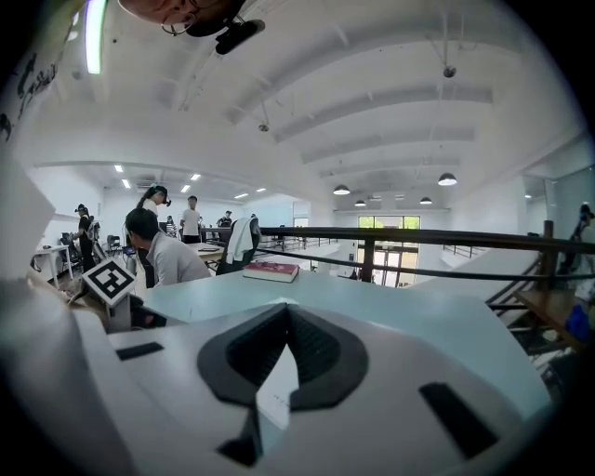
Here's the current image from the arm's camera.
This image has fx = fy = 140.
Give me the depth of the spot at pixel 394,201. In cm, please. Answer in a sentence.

It's about 514 centimeters away.

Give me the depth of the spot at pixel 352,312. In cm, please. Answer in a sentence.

It's about 40 centimeters away.

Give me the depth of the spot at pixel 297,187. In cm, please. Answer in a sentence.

It's about 506 centimeters away.

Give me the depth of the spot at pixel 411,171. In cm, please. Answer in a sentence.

It's about 423 centimeters away.

